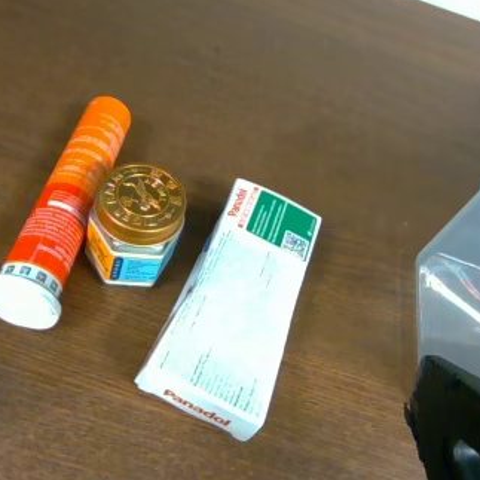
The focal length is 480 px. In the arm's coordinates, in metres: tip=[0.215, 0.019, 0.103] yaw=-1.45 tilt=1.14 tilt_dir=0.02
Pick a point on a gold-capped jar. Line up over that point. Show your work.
Gold-capped jar: at (137, 219)
Going straight down, the gripper lands: below the picture
Gap right in the picture ≈ -0.005 m
Gap up in the picture ≈ 0.093 m
Picture right, in the arm's axes = (cos(yaw), sin(yaw)) = (cos(-1.45), sin(-1.45)) = (0.121, -0.993)
Picture up, in the arm's axes = (-sin(yaw), cos(yaw)) = (0.993, 0.121)
Move = gap right · picture right + gap up · picture up = -0.005 · (0.121, -0.993) + 0.093 · (0.993, 0.121) = (0.092, 0.016) m
New position = tip + move = (0.215, 0.019) + (0.092, 0.016) = (0.307, 0.035) m
Distance to move = √(0.092² + 0.016²) = 0.093 m
Lined up already (within 0.02 m)? 0.093 ≥ 0.02, so no
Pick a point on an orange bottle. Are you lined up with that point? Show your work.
Orange bottle: at (21, 290)
Going straight down, the gripper lands: below the picture
Gap right in the picture ≈ -0.046 m
Gap up in the picture ≈ 0.065 m
Picture right, in the arm's axes = (cos(yaw), sin(yaw)) = (cos(-1.45), sin(-1.45)) = (0.121, -0.993)
Picture up, in the arm's axes = (-sin(yaw), cos(yaw)) = (0.993, 0.121)
Move = gap right · picture right + gap up · picture up = -0.046 · (0.121, -0.993) + 0.065 · (0.993, 0.121) = (0.059, 0.054) m
New position = tip + move = (0.215, 0.019) + (0.059, 0.054) = (0.274, 0.073) m
Distance to move = √(0.059² + 0.054²) = 0.080 m
Lined up (within 0.02 m)? 0.080 ≥ 0.02, so no
